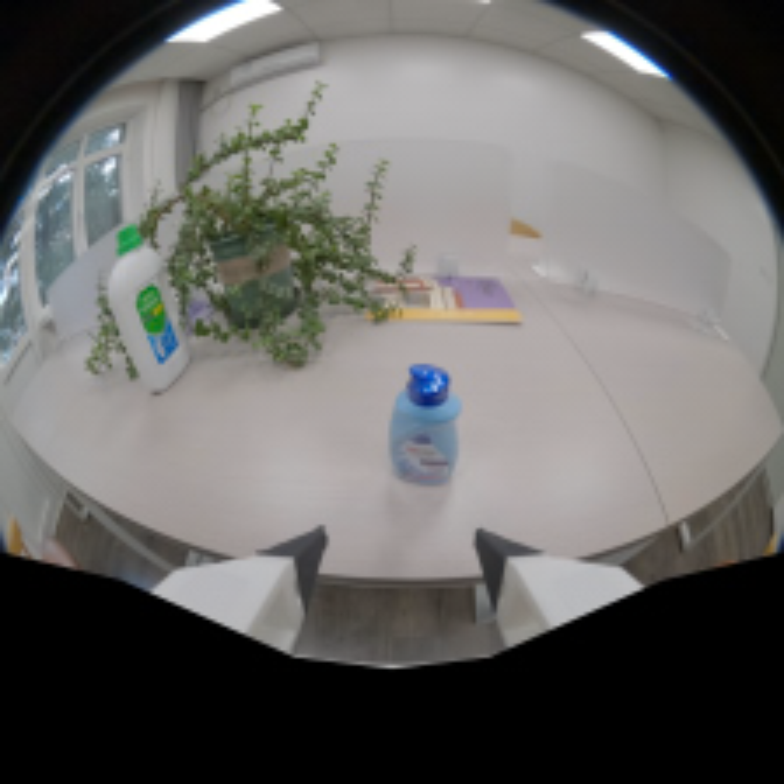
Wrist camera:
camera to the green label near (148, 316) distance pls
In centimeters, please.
about 31.0 cm
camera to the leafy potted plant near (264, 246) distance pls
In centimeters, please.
about 37.2 cm
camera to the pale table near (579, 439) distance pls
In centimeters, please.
about 28.0 cm
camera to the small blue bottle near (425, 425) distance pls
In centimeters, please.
about 20.5 cm
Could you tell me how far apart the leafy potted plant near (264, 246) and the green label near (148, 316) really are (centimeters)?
about 19.5 cm
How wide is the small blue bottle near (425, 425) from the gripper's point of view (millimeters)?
about 45 mm
